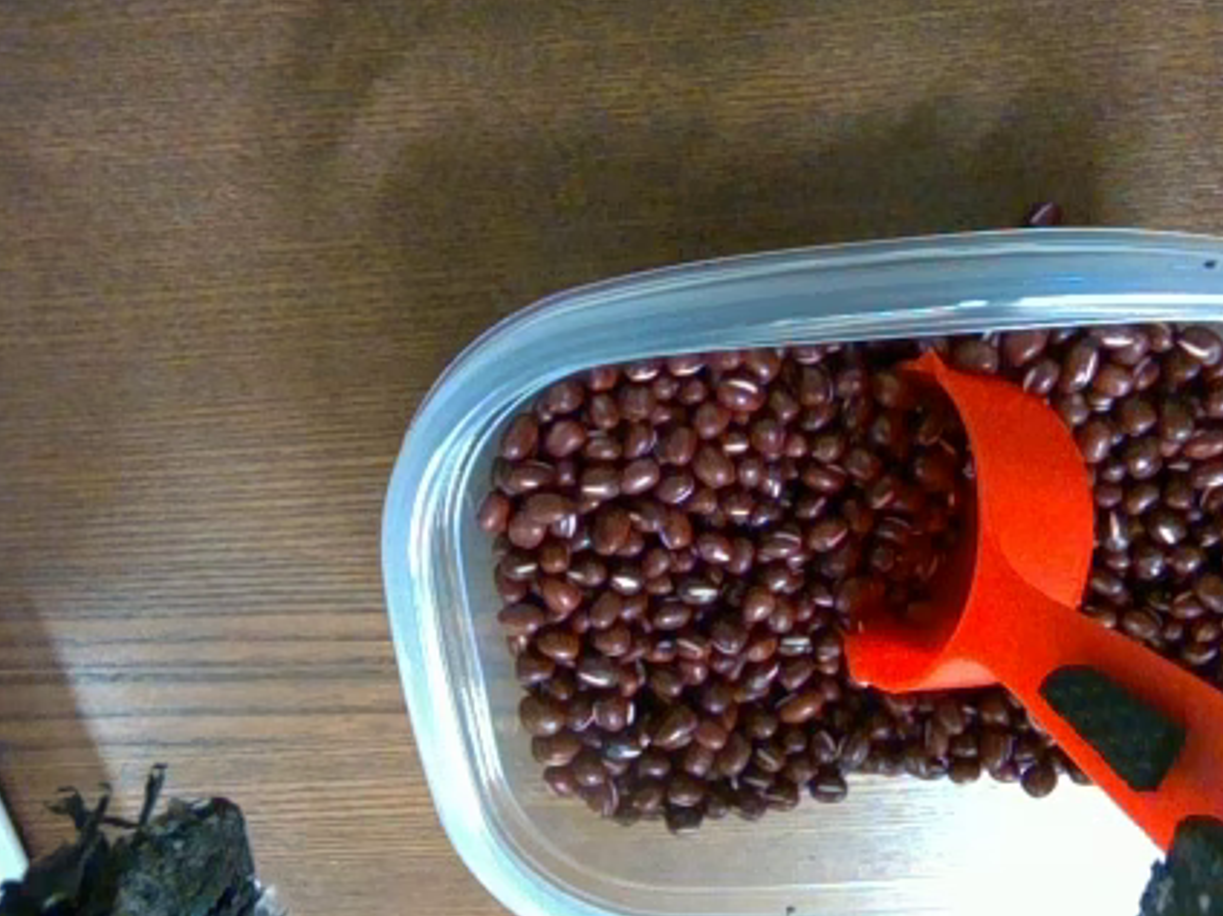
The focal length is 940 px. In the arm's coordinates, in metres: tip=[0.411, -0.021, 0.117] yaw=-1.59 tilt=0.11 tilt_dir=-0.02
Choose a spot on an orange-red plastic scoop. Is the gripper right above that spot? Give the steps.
Orange-red plastic scoop: at (1001, 631)
Spot straight below the gripper: (716, 575)
Error right in the image ≈ 0.040 m
Error up in the image ≈ 0.006 m, after correcting for the viewing angle (in raw pixels, the point is below the landing spot)
Image right, in the arm's axes = (cos(yaw), sin(yaw)) = (cos(-1.59), sin(-1.59)) = (-0.019, -1.000)
Image up, in the arm's axes = (-sin(yaw), cos(yaw)) = (1.000, -0.019)
Move = error right × image right + error up × image up = 0.040 × (-0.019, -1.000) + 0.006 × (1.000, -0.019) = (0.005, -0.040) m
Target = tip + move = (0.411, -0.021) + (0.005, -0.040) = (0.416, -0.061) m
Length of the move = √(0.005² + (-0.040)²) = 0.040 m
Lined up (within 0.02 m)? 0.040 ≥ 0.02, so no
